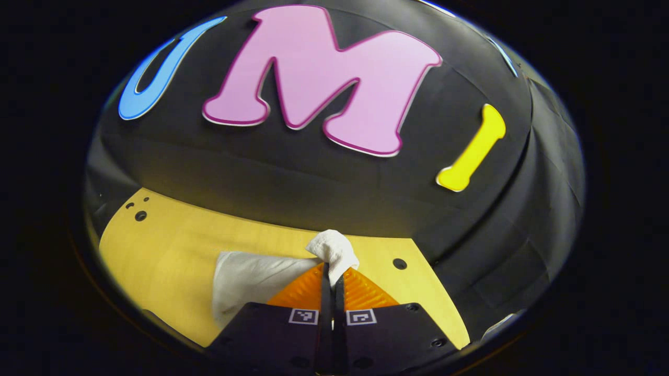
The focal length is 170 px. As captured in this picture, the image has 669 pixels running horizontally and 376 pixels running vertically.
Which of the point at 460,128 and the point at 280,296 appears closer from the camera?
the point at 280,296

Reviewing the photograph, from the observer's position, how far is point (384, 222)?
0.47 meters

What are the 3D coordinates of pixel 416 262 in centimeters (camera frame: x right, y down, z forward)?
(28.8, 28.3, 48.6)

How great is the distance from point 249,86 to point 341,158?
0.711 ft

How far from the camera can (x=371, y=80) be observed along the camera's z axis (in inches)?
7.83

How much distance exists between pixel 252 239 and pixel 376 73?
0.51 m

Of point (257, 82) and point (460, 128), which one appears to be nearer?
point (257, 82)

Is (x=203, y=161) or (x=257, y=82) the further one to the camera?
(x=203, y=161)

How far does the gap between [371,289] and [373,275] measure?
375mm

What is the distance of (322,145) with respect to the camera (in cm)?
27.8

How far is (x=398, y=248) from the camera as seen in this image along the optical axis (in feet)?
1.73

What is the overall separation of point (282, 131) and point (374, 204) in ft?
0.92

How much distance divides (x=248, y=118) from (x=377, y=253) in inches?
20.54

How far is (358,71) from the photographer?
18.7cm

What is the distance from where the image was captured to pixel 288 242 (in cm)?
44.1

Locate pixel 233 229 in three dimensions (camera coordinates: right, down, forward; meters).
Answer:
(-0.290, 0.125, 0.408)

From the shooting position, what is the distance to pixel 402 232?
52.6cm

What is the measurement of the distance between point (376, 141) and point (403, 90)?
118 millimetres

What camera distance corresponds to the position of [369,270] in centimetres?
41.5

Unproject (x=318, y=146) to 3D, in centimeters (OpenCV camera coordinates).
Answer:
(-2.8, -8.8, 27.8)

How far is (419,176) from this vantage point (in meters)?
0.34

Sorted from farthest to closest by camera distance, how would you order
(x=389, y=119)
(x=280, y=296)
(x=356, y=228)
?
1. (x=356, y=228)
2. (x=389, y=119)
3. (x=280, y=296)

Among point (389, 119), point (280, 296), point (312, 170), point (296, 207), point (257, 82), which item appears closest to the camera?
point (280, 296)
